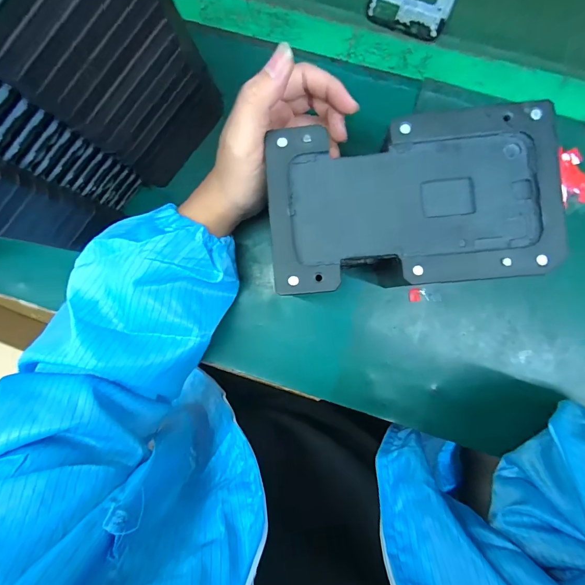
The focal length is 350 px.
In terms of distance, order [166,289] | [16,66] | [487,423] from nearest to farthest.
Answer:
[16,66], [166,289], [487,423]

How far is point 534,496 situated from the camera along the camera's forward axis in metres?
0.256

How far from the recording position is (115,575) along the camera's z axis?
199mm

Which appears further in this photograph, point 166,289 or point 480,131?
point 166,289

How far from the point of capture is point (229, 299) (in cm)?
31.4

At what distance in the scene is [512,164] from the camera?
0.762 feet

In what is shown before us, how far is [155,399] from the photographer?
1.063 ft

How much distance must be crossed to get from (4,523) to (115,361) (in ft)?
0.340

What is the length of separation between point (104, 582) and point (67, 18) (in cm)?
29.3

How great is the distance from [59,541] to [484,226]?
30.8 centimetres

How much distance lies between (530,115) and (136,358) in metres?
0.318

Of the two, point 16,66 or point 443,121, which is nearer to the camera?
point 16,66

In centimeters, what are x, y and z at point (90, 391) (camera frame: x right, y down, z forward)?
(-14.6, 7.2, 25.6)

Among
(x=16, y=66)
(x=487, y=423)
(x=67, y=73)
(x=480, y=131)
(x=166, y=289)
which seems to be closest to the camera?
(x=16, y=66)

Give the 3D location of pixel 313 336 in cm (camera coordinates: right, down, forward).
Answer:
(2.0, 4.1, 32.7)

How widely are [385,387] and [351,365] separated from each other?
0.122 feet

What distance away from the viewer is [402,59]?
1.062ft

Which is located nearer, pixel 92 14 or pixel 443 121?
pixel 92 14

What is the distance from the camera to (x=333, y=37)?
1.094ft

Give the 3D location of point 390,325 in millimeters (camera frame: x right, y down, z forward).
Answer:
(91, 30, 325)

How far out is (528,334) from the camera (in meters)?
0.316

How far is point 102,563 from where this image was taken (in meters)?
0.195

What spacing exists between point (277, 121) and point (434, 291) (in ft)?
0.653
